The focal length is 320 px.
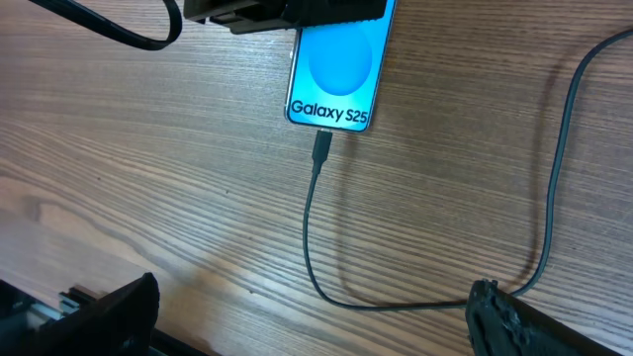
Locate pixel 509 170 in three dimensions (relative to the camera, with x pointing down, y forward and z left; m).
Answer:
(-0.005, 0.228, -0.141)

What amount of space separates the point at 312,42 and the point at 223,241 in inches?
8.73

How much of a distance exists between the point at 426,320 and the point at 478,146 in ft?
0.498

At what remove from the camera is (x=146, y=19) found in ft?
1.091

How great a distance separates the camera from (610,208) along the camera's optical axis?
0.687 feet

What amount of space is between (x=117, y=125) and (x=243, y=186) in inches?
7.31

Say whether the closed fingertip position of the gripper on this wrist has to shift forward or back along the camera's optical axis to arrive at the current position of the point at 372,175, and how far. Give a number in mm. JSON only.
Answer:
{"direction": "forward", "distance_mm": 173}

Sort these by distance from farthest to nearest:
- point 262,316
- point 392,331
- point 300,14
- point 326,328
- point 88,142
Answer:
1. point 88,142
2. point 262,316
3. point 326,328
4. point 392,331
5. point 300,14

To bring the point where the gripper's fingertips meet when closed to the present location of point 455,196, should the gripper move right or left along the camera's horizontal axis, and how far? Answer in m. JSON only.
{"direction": "right", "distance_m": 0.109}

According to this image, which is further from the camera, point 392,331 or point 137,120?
point 137,120

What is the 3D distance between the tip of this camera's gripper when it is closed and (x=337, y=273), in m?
0.211

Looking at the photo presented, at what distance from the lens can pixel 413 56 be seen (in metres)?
0.240

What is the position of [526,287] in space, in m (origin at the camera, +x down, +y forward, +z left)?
(0.082, 0.236, -0.158)

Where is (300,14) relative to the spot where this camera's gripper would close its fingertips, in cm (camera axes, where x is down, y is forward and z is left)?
(-11.7, 6.6, 0.6)

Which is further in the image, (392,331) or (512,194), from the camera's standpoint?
(392,331)

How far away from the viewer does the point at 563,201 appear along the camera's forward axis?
219 mm

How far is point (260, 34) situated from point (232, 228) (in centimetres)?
19.3

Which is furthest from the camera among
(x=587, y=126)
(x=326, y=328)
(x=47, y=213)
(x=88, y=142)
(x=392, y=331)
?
(x=47, y=213)

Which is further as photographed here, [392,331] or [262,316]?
[262,316]

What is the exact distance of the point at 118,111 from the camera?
0.372m

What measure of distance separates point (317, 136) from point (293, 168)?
0.043m

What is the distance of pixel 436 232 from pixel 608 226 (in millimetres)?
108

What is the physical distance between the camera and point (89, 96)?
38.7 cm

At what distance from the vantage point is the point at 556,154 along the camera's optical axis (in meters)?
0.215

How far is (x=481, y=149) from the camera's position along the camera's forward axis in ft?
0.765

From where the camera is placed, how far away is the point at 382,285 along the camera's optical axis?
11.10 inches

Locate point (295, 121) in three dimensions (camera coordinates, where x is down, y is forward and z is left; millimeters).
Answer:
(-46, 263, 15)
